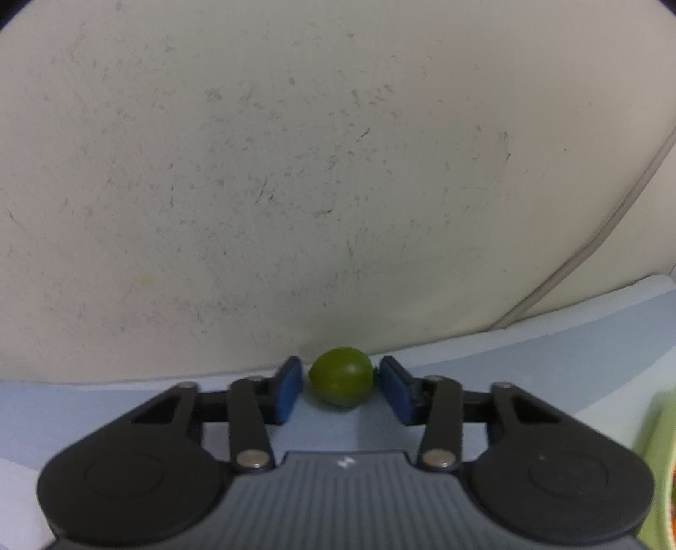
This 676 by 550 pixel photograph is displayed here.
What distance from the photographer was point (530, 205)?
0.120 meters

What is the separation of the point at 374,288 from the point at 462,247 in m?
0.042

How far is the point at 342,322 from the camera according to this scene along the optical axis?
145 mm

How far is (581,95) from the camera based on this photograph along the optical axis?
82 mm

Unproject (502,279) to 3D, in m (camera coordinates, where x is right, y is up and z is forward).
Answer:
(0.084, 0.006, 0.153)

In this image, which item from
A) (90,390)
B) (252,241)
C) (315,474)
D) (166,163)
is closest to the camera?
(315,474)

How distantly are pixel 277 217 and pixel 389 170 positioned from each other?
40 mm

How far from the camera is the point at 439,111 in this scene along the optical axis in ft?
0.277

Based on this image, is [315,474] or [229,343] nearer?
[315,474]

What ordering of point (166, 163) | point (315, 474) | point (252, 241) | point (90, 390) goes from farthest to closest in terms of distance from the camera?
1. point (90, 390)
2. point (252, 241)
3. point (166, 163)
4. point (315, 474)

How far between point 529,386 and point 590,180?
118mm

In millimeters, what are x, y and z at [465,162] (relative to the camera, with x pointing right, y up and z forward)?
(43, 46, 99)

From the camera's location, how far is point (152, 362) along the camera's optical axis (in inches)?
5.28

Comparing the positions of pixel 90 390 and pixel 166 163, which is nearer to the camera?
pixel 166 163

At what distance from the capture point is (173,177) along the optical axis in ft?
0.261

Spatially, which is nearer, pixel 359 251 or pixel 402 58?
pixel 402 58

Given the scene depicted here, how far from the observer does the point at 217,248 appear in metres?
0.102

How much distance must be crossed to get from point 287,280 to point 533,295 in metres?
0.152

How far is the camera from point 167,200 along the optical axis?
0.084 m

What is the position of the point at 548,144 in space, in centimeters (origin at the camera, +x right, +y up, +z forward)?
(8.3, 6.0, 9.9)

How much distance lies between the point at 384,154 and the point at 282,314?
0.253 feet

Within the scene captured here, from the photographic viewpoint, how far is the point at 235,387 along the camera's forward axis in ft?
0.314

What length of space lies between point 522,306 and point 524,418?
12.3cm
